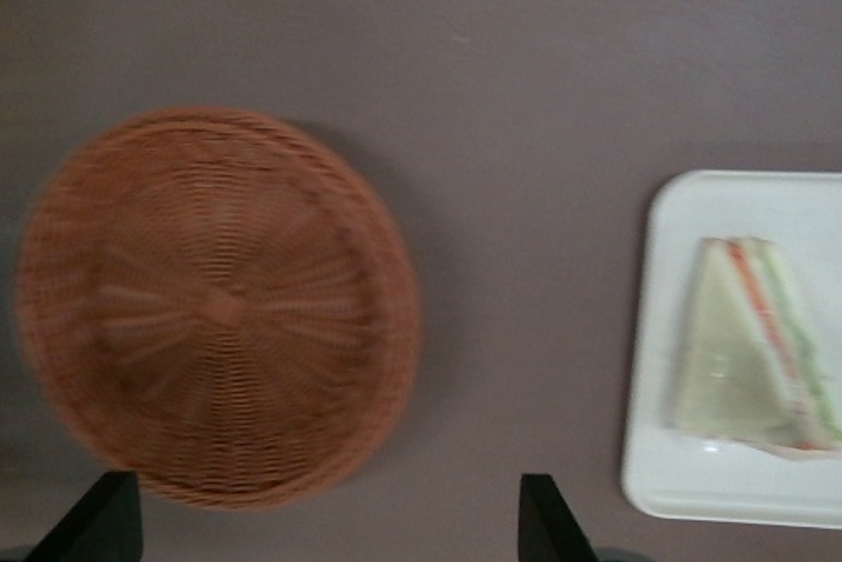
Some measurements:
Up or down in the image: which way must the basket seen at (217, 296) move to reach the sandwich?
Down.
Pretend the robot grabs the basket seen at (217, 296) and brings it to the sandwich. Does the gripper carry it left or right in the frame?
Right.
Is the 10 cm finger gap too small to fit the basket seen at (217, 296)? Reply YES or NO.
YES.
